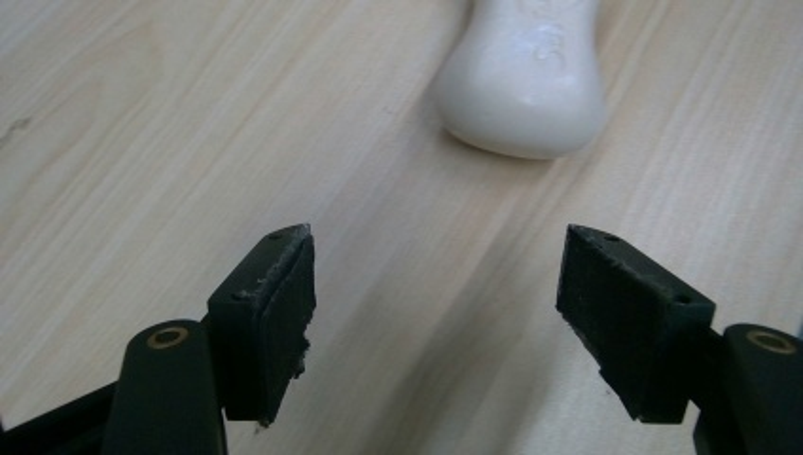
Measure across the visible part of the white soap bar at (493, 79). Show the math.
Real span ≈ 4.9 cm
Edge pixels: (436, 79), (599, 79)
Span in the image = 599 - 436 = 163 px
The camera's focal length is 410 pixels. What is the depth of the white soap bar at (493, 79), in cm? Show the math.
Depth = focal length · real span / span in the image = 410 · 4.9 / 163 = 12.3 cm
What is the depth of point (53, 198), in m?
0.147
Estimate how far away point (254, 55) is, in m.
0.160
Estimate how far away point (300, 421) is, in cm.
12.5
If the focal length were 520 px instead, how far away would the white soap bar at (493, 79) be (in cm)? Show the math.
Depth = focal length · real span / span in the image = 520 · 4.9 / 163 = 15.6 cm
